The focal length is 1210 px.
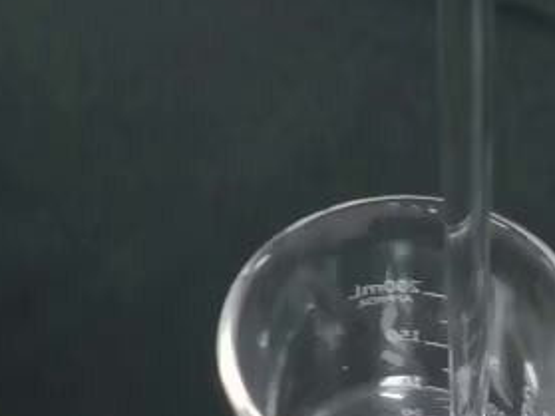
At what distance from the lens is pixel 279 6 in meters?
0.447

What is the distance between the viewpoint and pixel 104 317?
0.352 metres

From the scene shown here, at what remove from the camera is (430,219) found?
244 mm

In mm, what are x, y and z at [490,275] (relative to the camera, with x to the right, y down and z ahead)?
(43, 14, 245)

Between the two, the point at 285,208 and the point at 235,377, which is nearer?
the point at 235,377

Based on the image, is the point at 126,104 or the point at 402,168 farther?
the point at 126,104

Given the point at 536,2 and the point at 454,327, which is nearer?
the point at 454,327

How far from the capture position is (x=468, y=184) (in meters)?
0.374

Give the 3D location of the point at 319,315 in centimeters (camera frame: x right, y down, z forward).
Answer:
(0.9, 2.2, 25.4)

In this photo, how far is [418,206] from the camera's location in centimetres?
24.3

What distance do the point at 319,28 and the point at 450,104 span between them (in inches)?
2.62

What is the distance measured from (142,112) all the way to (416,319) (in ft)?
0.579

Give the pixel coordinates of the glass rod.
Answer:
(464, 48)

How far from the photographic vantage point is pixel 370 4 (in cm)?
44.3

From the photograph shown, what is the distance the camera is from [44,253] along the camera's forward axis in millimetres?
371

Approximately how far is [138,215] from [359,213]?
14.9 centimetres

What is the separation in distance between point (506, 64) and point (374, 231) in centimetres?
18.6

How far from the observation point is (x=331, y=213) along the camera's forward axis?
0.241 m
